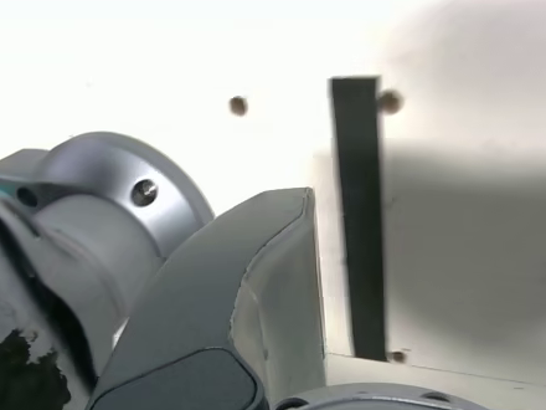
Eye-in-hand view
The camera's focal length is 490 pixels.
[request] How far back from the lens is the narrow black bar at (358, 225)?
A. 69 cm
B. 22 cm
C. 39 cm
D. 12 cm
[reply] B
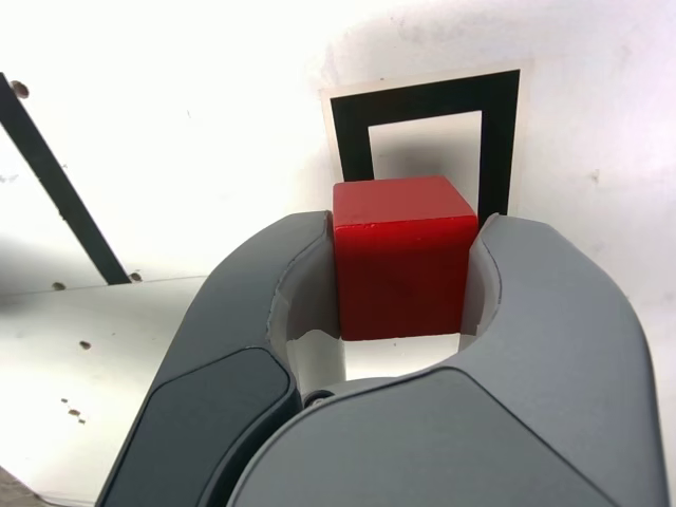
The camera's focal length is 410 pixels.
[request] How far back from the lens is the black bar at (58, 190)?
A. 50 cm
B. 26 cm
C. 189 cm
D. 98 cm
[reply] B
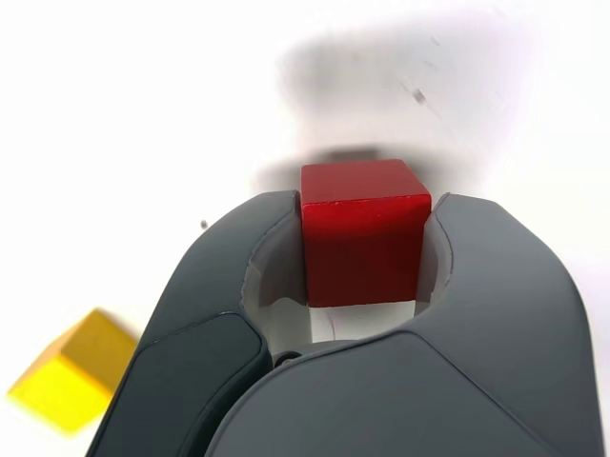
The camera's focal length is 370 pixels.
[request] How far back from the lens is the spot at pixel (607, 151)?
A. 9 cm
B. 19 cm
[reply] B
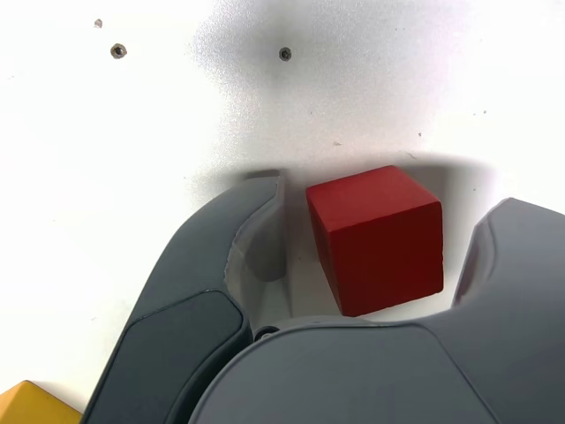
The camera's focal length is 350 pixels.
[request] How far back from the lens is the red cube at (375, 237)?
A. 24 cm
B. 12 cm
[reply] B
